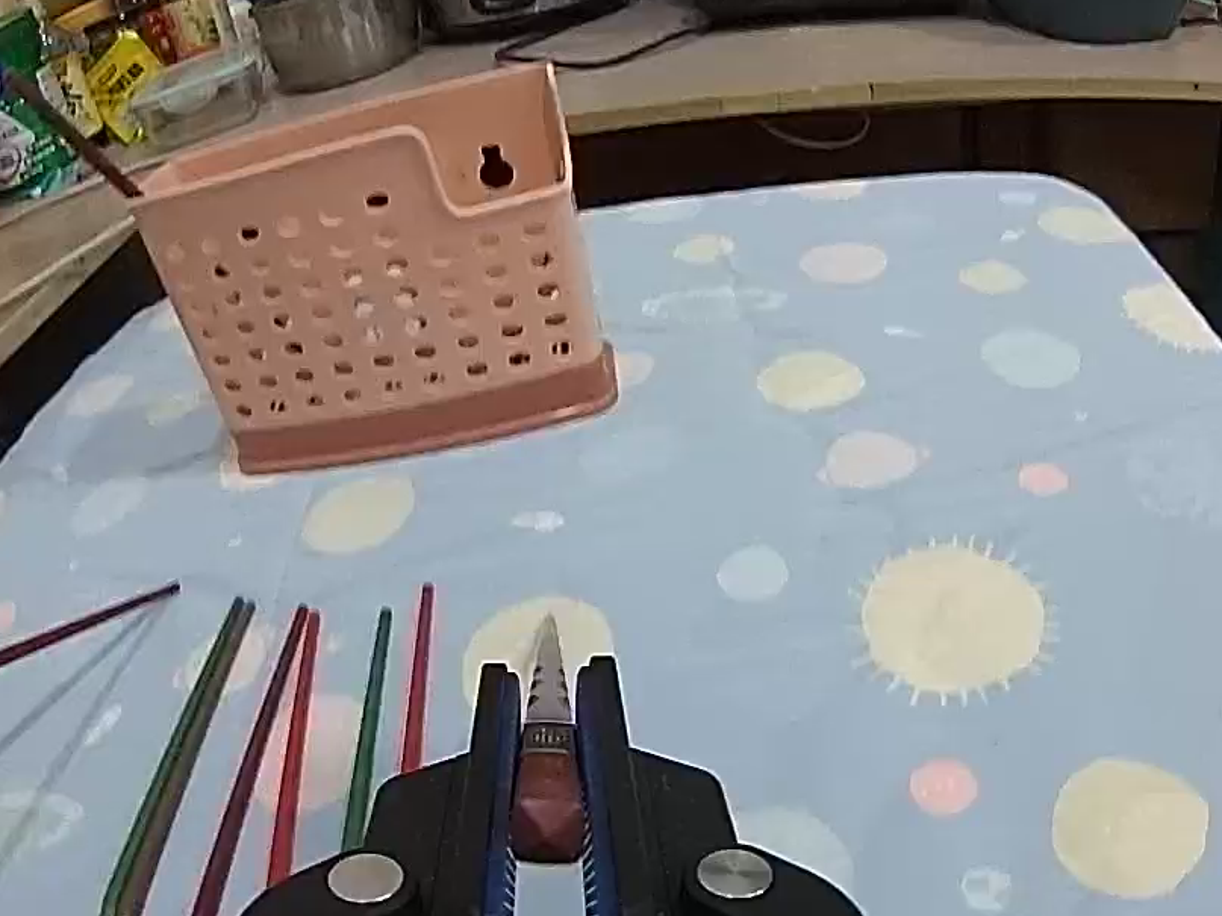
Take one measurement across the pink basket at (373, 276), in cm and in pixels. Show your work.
Real span ≈ 16.2 cm
Edge pixels: (335, 111), (415, 451)
Apparent span = sqrt((415 - 335)^2 + (451 - 111)^2) = 349 px
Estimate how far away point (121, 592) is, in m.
0.390
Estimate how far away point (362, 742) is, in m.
0.296
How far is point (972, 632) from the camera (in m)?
0.277
